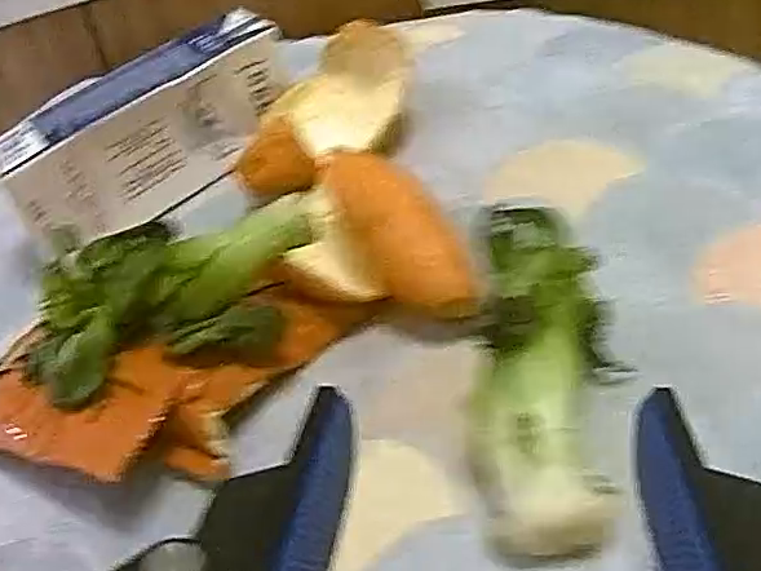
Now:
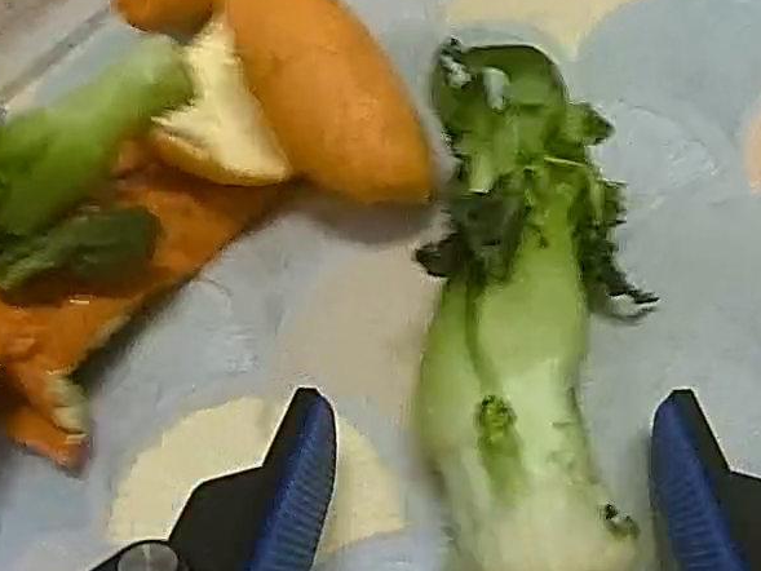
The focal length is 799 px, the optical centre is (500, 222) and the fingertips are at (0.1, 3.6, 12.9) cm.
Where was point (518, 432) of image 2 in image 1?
[538, 430]
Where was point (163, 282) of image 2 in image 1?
[286, 365]
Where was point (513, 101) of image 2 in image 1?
[536, 243]
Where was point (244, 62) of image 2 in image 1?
[348, 218]
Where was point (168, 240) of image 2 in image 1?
[292, 336]
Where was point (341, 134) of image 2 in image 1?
[418, 267]
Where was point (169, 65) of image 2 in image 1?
[295, 215]
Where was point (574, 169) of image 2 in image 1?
[577, 285]
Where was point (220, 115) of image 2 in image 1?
[331, 254]
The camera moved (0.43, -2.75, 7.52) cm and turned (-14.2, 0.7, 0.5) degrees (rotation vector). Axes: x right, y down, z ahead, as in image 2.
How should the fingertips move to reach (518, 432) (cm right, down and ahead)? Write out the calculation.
Match in image 1: (538, 430)
Lens distortion: small
Corrected for the turn = (538, 430) rotated by (14.2, -0.7, -0.5) degrees = (528, 227)
Parallax in y = 227 − 432 = -205 px
Pixels from centre = 227 − 222 = 5 px
Depth = (focal length × move down − pixels from centre × move ahead) / parallax = (799 × (-2.75) − 5 × 7.52) / (-205) = (-2197.25 − 37.6) / (-205) = -2234.85 / (-205) = 10.9 cm
Right of the camera = (x − centre x) × depth / focal length = (518 − 500) × 10.9 / 799 = 0.2 cm
Down from the camera = (y − centre y) × depth / focal length = (432 − 222) × 10.9 / 799 = 2.9 cm
Offset = (right, down, depth) − fingertips = (0.2, 2.9, 10.9) − (0.1, 3.6, 12.9) = (0.1, -0.7, -2.0) cm
Between the fingers? maybe
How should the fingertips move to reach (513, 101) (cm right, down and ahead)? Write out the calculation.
Match in image 1: (536, 243)
Lens distortion: small
Corrected for the turn = (536, 243) rotated by (14.2, -0.7, -0.5) degrees = (526, 42)
Parallax in y = 42 − 101 = -59 px
Pixels from centre = 42 − 222 = -180 px
Depth = (focal length × move down − pixels from centre × move ahead) / parallax = (799 × (-2.75) − (-180) × 7.52) / (-59) = (-2197.25 − (-1353.6)) / (-59) = -843.65 / (-59) = 14.3 cm
Right of the camera = (x − centre x) × depth / focal length = (513 − 500) × 14.3 / 799 = 0.2 cm
Down from the camera = (y − centre y) × depth / focal length = (101 − 222) × 14.3 / 799 = -2.2 cm
Offset = (right, down, depth) − fingertips = (0.2, -2.2, 14.3) − (0.1, 3.6, 12.9) = (0.1, -5.8, 1.4) cm
Between the fingers? no
